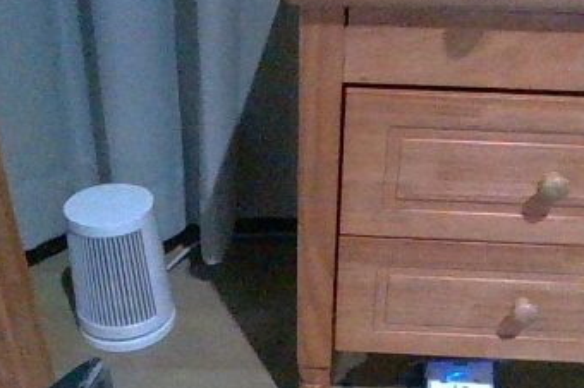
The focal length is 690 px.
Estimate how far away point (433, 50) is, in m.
0.561
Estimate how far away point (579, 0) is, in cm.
52.2
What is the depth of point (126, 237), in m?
0.809
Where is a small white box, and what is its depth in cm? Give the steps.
Location: (457, 381)
Endpoints: (426, 385), (493, 385)
Span in pixels = 493 - 426 = 67 px
Physical span: about 7.9 cm
Depth = focal length * physical span / span in pixels = 690 * 7.9 / 67 = 81.4 cm
